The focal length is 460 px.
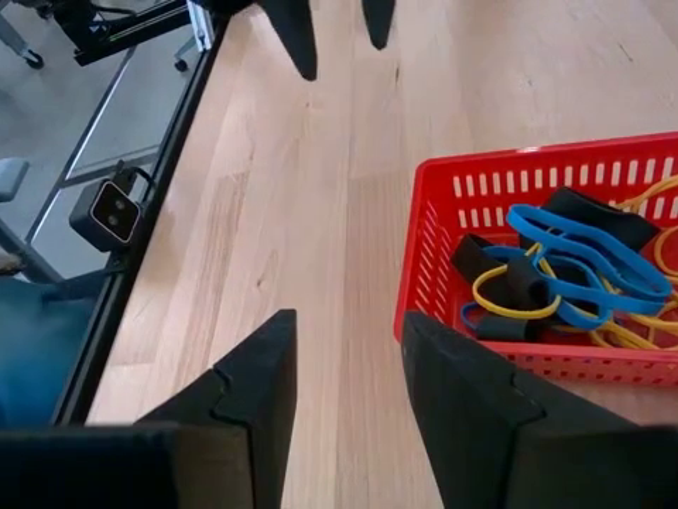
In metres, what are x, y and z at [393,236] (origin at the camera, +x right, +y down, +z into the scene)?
(0.036, -0.012, 0.313)

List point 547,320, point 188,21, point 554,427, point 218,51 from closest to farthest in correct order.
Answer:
point 554,427
point 547,320
point 218,51
point 188,21

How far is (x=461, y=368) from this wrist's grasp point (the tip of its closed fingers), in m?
0.036

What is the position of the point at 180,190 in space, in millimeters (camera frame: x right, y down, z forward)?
(-153, -62, 432)

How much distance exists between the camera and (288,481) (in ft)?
0.790

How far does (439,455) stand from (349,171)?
0.976 feet

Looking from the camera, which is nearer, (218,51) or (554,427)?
(554,427)

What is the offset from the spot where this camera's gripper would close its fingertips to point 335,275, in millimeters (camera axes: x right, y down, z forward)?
(-7, -4, 201)

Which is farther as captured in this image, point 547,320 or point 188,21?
point 188,21

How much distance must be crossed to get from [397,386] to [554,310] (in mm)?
92

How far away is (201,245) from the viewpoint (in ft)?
1.227

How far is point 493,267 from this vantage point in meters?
0.232

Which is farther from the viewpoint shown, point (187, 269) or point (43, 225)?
point (43, 225)

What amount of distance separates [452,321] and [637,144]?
124 millimetres

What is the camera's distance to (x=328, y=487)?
23.3 cm

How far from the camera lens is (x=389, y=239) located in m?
0.313

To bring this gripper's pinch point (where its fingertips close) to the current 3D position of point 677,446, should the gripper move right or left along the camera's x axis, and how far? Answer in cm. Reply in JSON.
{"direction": "right", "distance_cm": 2.4}

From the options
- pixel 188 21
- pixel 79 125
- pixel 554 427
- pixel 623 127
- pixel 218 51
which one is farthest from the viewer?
pixel 79 125

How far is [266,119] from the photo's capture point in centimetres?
45.0

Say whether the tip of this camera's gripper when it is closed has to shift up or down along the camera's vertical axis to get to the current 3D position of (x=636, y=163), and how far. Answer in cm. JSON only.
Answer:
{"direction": "up", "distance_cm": 6.3}

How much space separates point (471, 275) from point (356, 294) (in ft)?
0.254

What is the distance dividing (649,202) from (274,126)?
0.312 meters

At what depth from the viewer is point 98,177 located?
222.1 cm

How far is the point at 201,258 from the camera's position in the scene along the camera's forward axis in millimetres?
366

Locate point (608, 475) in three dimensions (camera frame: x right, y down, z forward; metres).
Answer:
(0.026, 0.022, 0.046)

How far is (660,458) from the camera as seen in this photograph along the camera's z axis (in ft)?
0.132

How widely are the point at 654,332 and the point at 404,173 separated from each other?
0.187 m
